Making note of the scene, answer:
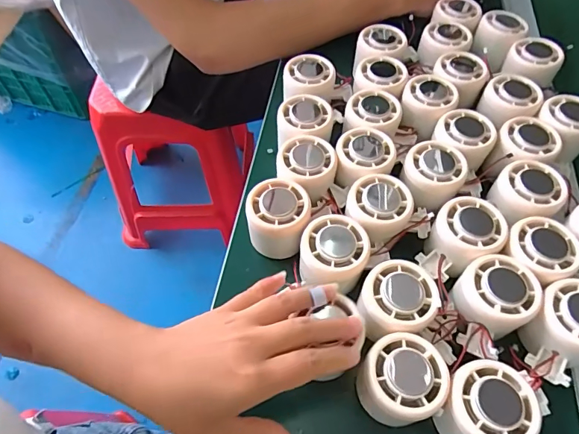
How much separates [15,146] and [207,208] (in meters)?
0.945

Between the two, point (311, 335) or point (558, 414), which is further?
point (558, 414)

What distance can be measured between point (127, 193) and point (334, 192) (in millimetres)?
769

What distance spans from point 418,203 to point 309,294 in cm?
15.3

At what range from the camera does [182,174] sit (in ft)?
4.337

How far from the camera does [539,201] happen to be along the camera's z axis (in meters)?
0.366

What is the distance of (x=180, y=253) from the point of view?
1.215m

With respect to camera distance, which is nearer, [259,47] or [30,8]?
[259,47]

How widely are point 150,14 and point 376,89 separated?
0.295m

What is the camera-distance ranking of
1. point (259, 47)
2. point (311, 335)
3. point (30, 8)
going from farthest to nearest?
point (30, 8) > point (259, 47) > point (311, 335)

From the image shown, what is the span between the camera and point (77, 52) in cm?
124.8

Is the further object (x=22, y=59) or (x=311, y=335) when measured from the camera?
(x=22, y=59)

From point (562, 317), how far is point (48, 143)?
1.630 meters

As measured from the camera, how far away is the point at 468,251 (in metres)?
0.342

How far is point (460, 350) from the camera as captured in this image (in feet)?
1.057

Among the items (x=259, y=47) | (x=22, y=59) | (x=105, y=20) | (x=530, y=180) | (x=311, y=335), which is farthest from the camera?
(x=22, y=59)

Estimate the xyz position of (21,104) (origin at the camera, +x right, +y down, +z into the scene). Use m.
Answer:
(-0.984, -0.412, 1.500)

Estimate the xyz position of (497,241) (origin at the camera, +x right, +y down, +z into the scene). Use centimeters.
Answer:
(16.9, 2.0, 34.4)

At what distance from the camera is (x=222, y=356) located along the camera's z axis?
252mm

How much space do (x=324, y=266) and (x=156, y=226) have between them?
0.882 metres

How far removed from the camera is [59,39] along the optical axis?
1216mm

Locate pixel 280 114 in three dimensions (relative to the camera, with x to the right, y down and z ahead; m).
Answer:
(-0.010, -0.102, 0.413)

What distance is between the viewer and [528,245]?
34.3 centimetres
